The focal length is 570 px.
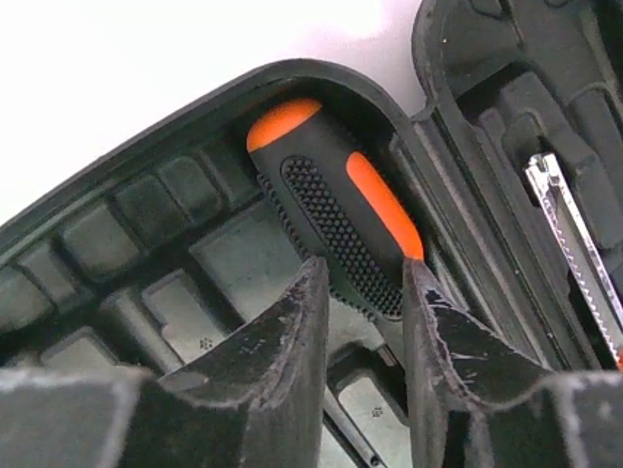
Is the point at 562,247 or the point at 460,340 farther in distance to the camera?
the point at 562,247

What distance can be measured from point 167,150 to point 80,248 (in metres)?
0.034

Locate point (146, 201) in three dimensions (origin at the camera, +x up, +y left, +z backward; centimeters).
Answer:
(0.8, 4.2, -15.0)

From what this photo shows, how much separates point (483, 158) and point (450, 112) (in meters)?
0.015

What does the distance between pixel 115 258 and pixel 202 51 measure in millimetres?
59

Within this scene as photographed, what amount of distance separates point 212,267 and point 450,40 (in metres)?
0.089

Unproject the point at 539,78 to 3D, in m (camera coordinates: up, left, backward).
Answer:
(0.045, -0.065, -0.155)

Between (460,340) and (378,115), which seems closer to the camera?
(460,340)

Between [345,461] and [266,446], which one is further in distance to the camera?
[345,461]

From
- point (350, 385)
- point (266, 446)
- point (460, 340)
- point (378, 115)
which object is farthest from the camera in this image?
point (350, 385)

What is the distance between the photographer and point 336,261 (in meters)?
0.148

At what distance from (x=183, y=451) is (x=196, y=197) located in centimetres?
11.2

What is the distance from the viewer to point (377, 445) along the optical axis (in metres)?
0.171

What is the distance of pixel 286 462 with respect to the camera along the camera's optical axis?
0.227 ft

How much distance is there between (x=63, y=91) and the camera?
0.154 meters

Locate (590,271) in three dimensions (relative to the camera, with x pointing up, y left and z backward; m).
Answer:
(-0.012, -0.084, -0.164)

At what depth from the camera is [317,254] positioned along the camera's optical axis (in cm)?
14.8

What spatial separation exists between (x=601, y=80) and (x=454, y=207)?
0.066 meters

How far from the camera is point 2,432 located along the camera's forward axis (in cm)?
3.5

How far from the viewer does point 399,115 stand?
0.452 feet

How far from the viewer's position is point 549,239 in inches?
6.16

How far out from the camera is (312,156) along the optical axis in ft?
0.458

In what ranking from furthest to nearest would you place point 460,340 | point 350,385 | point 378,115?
point 350,385 → point 378,115 → point 460,340
